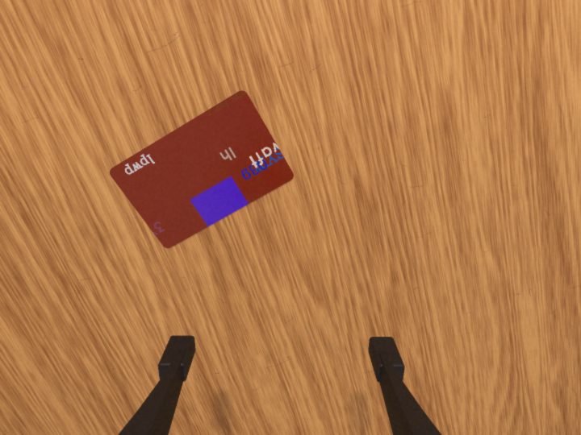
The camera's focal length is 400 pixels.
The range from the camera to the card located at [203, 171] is 216 mm.
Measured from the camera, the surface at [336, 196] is 225 mm away.
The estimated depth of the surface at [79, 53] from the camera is 195 mm.
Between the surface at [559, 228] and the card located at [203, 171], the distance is 211 mm.
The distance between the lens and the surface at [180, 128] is 208 mm.
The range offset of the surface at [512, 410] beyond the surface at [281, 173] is 66 mm.
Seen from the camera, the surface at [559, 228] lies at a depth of 238 mm.
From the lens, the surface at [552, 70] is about 207 mm away.
